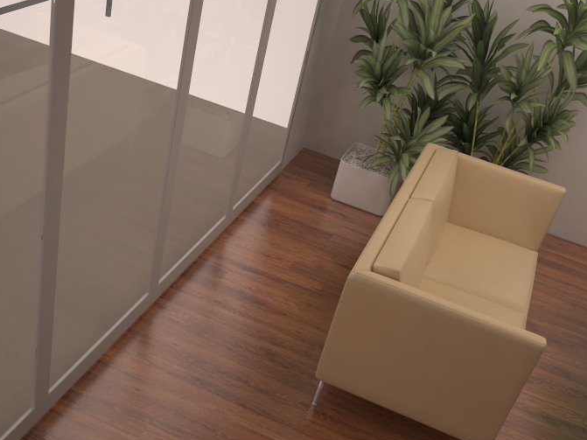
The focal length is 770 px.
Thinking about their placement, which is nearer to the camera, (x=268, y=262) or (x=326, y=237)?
(x=268, y=262)

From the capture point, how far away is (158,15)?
304 cm

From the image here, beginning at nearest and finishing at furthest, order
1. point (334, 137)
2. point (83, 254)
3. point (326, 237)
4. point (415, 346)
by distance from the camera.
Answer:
1. point (83, 254)
2. point (415, 346)
3. point (326, 237)
4. point (334, 137)

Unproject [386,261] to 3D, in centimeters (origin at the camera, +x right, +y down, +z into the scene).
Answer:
(41, 19, 347)

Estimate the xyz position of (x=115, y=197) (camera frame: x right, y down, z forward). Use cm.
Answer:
(-75, -10, 323)

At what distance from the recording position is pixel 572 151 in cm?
573

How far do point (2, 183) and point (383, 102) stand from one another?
328cm

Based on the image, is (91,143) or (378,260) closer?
(91,143)

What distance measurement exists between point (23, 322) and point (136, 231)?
2.88 feet

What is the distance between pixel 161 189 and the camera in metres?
3.70

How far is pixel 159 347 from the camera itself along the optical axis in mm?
3869

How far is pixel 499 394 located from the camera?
3388 mm

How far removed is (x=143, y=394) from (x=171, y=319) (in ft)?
1.98

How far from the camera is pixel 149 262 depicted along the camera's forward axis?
3888 millimetres

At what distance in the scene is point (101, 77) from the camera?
276 cm

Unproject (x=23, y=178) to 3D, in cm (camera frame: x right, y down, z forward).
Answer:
(-89, -14, 249)

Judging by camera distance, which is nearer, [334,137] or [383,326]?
[383,326]

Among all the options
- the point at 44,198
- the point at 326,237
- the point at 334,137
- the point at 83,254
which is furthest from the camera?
the point at 334,137

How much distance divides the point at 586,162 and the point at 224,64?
3.05m

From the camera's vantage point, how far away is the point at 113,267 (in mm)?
3464

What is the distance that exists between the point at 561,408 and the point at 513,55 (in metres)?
2.56

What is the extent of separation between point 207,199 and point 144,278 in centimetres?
73

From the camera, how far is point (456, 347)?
3363 millimetres
